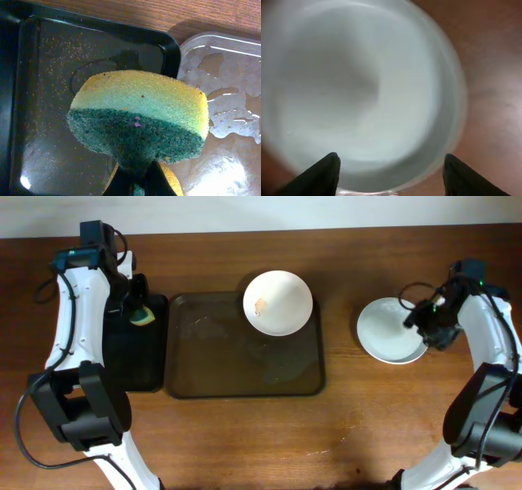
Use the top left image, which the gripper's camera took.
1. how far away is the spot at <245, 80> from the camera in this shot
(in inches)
8.9
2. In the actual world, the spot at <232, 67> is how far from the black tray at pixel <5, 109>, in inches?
11.2
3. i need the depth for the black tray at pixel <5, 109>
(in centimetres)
21.3
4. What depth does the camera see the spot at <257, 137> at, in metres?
0.242
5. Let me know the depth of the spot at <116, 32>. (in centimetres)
20.6
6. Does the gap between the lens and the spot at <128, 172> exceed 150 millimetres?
nope
